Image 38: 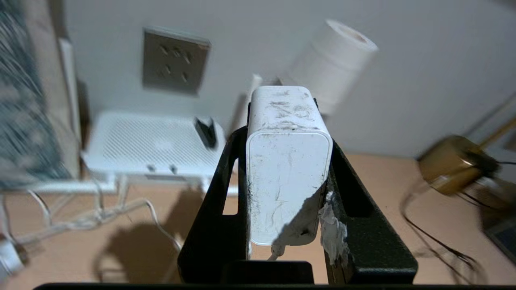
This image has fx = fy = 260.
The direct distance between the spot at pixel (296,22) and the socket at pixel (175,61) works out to 181 mm.
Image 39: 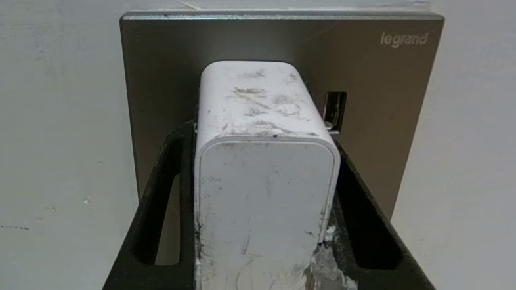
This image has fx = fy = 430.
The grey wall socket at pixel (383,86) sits 129 mm from the camera.
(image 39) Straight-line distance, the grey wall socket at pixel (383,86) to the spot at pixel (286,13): 36 mm.
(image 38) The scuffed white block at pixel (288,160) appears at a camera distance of 94 mm.
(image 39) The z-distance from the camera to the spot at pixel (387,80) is 129 mm.
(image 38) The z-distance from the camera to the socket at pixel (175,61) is 368 mm.
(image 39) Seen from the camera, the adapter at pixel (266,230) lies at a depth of 98 mm.
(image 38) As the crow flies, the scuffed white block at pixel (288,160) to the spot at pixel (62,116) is 299 mm.
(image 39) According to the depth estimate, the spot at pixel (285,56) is 122 mm from the camera.
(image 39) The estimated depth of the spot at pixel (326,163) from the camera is 91 mm.
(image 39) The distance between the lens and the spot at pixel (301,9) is 125 mm.
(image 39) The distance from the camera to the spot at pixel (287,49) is 121 mm.
